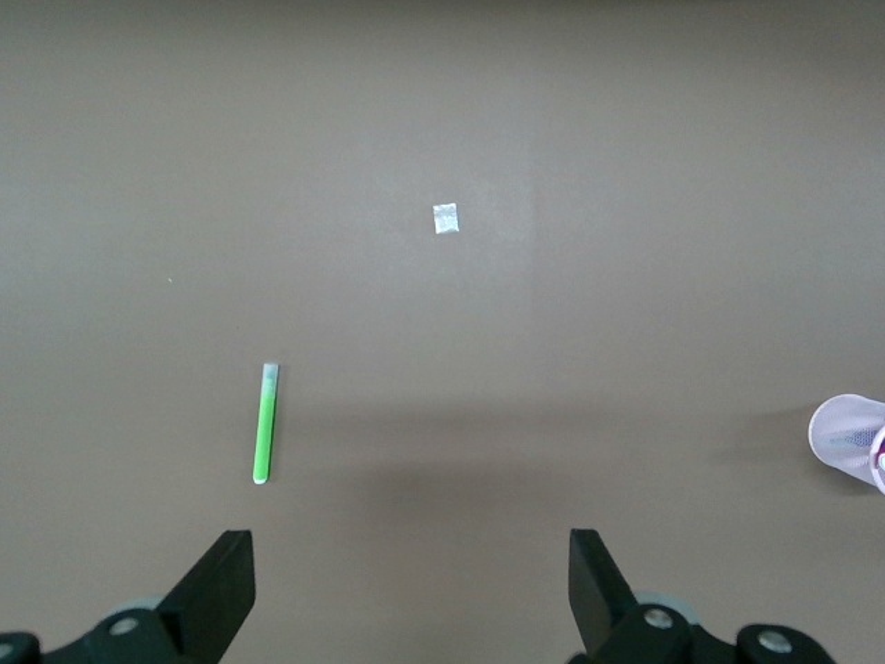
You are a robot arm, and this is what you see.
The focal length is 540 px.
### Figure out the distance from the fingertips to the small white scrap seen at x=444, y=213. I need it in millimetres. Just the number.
445

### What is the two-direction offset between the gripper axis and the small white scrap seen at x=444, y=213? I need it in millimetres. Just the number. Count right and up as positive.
[7, 157]

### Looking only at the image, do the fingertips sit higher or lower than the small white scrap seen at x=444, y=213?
lower

